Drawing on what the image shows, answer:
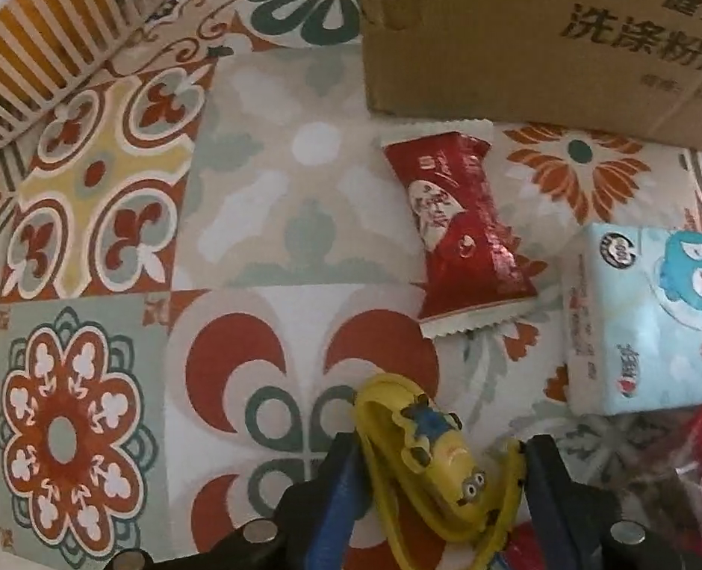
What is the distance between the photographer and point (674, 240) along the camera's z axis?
104 mm

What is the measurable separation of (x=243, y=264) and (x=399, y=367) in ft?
0.191

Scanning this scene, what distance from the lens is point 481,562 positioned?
0.100 meters

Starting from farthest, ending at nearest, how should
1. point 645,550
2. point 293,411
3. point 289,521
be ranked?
point 293,411
point 289,521
point 645,550

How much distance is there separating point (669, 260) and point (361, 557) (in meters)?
0.120

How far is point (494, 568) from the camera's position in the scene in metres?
0.109

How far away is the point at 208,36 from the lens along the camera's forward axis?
0.175m

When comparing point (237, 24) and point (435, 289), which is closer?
point (435, 289)

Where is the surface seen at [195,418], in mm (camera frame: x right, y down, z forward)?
(-49, 39, 130)

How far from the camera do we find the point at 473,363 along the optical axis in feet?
0.415

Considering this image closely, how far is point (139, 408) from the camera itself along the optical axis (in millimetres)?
133

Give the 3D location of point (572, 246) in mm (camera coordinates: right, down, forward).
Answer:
(62, -12, 119)

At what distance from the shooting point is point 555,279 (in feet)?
0.430

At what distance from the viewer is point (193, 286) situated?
142mm

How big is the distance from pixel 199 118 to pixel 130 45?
2.96 inches

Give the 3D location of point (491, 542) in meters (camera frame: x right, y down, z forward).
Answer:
(0.033, 0.065, 0.098)

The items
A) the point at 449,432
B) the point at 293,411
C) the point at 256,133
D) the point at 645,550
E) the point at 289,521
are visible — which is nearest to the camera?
the point at 645,550

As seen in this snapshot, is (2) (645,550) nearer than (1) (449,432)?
Yes

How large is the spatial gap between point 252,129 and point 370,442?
0.370ft

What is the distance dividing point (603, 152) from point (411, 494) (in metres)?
0.132

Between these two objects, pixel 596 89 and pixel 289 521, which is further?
pixel 596 89

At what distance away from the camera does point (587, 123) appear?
0.450 feet

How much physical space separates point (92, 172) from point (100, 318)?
0.061m
